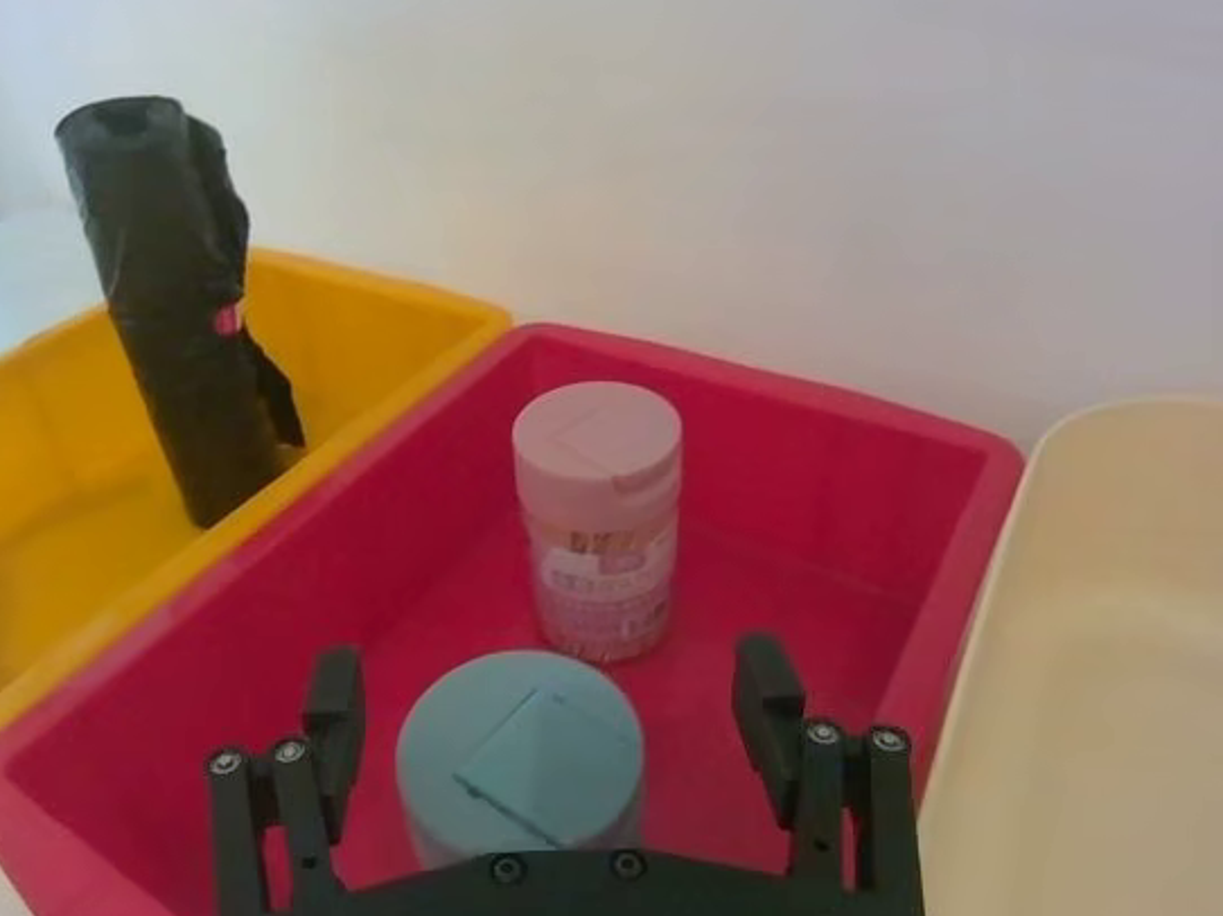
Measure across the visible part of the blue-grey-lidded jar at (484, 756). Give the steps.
True span ≈ 4.8 cm
Opposite edges: (398, 766), (642, 738)
Span in the image = √((642 − 398)² + (766 − 738)²) = 246 px
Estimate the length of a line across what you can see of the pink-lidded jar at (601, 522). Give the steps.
True span ≈ 4.5 cm
Opposite edges: (524, 522), (678, 522)
Span in the image = 678 − 524 = 154 px
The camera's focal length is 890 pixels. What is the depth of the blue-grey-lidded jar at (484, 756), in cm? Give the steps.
Depth = focal length × true span / span in the image = 890 × 4.8 / 246 = 17.4 cm
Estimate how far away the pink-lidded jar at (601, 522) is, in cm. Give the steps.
Depth = focal length × true span / span in the image = 890 × 4.5 / 154 = 26.0 cm
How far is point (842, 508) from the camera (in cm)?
29.3
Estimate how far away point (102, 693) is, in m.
0.22
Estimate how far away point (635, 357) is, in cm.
31.1
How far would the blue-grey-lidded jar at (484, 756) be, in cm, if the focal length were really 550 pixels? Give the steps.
Depth = focal length × true span / span in the image = 550 × 4.8 / 246 = 10.7 cm
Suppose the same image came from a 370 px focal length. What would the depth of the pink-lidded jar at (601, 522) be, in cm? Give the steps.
Depth = focal length × true span / span in the image = 370 × 4.5 / 154 = 10.8 cm
